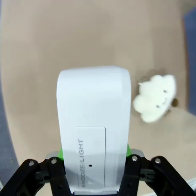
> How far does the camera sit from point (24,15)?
24.1 centimeters.
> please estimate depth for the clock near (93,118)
9.8 centimeters.
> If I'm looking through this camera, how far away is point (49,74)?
27.0 centimeters.
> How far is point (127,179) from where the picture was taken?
8.2 centimeters.
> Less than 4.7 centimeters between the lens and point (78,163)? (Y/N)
N.
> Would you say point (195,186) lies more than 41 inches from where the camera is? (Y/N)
N.
